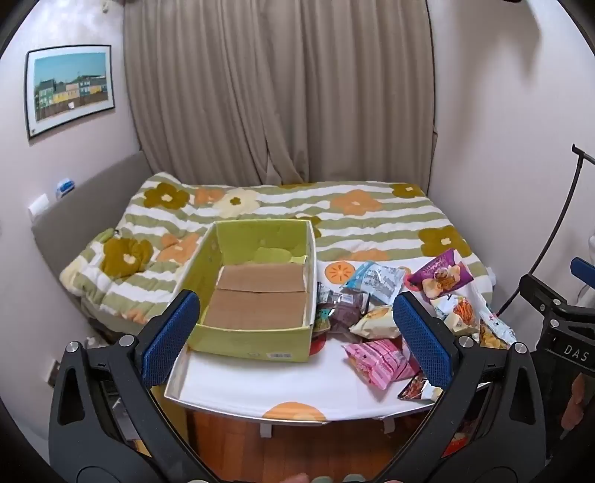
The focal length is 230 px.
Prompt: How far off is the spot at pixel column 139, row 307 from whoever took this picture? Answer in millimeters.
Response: around 713 mm

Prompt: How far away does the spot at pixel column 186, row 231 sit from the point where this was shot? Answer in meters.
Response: around 1.155 m

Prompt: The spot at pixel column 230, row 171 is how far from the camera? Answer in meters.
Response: around 1.557 m

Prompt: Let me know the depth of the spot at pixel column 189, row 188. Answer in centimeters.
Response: around 144.4 cm

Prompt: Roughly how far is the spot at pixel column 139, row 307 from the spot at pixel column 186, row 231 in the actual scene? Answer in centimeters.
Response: around 53.6 cm

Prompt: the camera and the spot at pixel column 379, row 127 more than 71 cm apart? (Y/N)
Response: Y

